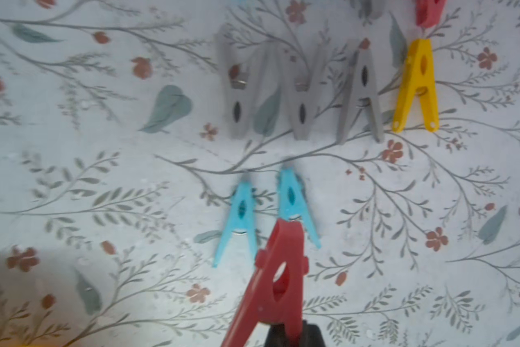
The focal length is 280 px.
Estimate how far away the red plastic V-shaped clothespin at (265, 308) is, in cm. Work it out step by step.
Physical size ≈ 2.2 cm
Opposite edges: (242, 299), (301, 323)
Size in the image = √((301 - 242)² + (323 - 299)²) = 64 px
Depth = focal length · physical size / size in the image = 280 · 2.2 / 64 = 9.6 cm
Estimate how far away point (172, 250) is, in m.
0.181
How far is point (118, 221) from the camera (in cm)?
17.3
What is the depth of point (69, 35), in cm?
15.2
